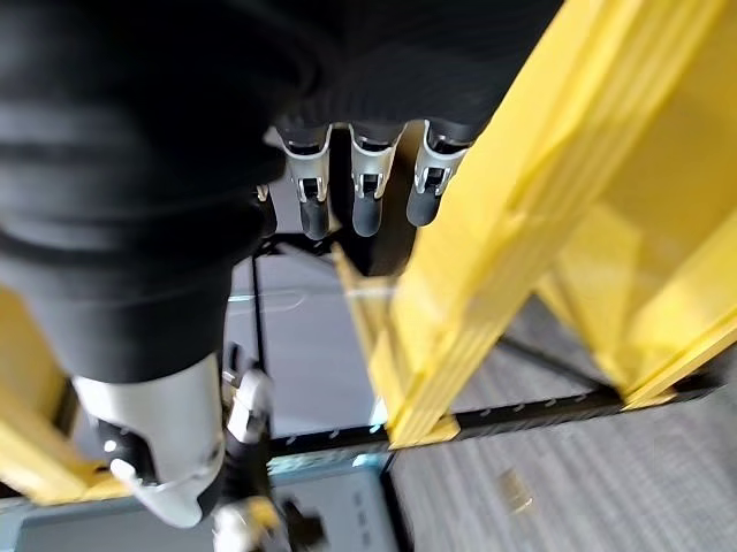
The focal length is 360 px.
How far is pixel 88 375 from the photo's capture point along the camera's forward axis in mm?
70

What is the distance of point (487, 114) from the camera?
3.45 inches

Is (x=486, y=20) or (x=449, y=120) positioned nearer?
(x=486, y=20)

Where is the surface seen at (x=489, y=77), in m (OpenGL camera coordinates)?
(0.029, 0.045, -0.075)

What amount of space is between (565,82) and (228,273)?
18.7cm

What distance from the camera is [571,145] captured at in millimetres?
180

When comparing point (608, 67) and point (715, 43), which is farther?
point (715, 43)

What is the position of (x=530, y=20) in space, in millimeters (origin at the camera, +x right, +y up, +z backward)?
(31, 48, -63)

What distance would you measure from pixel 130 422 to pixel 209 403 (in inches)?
0.63

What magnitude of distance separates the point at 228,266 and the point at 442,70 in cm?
5.5

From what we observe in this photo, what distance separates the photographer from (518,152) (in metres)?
0.20

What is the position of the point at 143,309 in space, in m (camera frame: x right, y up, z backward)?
(-0.035, -0.003, -0.062)

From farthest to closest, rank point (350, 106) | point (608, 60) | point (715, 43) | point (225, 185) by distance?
1. point (715, 43)
2. point (608, 60)
3. point (350, 106)
4. point (225, 185)

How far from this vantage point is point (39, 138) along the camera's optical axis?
0.04 metres

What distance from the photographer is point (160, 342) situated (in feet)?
0.22

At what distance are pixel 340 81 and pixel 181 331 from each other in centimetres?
5.5

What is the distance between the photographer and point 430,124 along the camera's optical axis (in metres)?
0.11

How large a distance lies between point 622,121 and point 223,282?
205 millimetres

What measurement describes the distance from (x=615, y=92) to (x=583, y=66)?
1.9 cm

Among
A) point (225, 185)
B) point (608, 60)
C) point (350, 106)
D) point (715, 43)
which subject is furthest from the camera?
point (715, 43)

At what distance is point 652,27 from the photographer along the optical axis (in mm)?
146

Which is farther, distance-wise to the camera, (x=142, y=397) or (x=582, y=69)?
(x=582, y=69)

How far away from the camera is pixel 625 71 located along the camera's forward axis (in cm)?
15.8
